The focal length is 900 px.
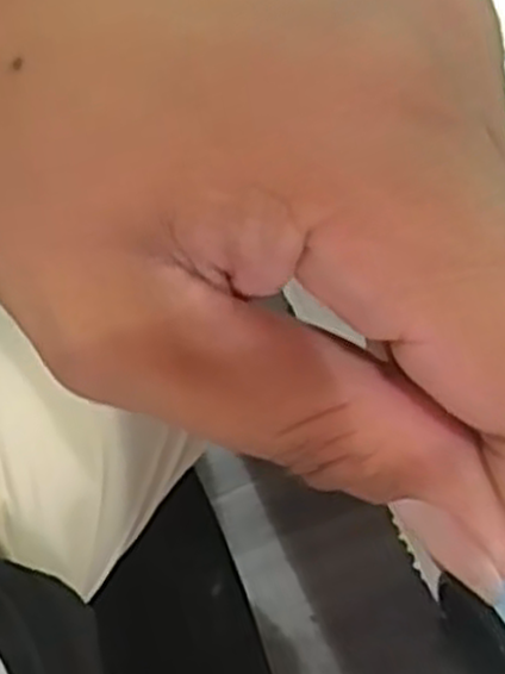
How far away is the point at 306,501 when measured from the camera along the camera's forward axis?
3.594ft

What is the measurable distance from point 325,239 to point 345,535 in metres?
1.013

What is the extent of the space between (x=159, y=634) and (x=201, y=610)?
0.108 feet

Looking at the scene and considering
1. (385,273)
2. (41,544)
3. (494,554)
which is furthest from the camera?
(41,544)

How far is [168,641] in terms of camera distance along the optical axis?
0.591 metres

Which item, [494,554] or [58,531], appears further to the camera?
[58,531]

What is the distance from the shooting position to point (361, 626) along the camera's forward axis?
3.494 ft

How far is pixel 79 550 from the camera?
1.650 feet

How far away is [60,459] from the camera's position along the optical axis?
1.555ft

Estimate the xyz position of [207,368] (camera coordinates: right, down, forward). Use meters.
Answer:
(-0.006, 0.004, 0.126)

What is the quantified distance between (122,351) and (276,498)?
100.2 centimetres

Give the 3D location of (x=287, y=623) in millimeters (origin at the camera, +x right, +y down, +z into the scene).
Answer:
(38, 336, 1073)

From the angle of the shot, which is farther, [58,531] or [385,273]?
[58,531]

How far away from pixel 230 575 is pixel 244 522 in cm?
48.3

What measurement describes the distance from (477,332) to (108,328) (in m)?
0.047

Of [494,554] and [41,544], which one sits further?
[41,544]

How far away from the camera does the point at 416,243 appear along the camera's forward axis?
105 mm

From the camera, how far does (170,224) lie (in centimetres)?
11.1

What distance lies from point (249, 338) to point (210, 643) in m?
0.515

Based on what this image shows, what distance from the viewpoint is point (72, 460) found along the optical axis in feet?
1.572

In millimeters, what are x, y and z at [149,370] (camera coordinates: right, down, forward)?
(-15, 5, 125)

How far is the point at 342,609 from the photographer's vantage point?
107.3 centimetres

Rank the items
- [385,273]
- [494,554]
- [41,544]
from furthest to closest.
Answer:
[41,544]
[494,554]
[385,273]
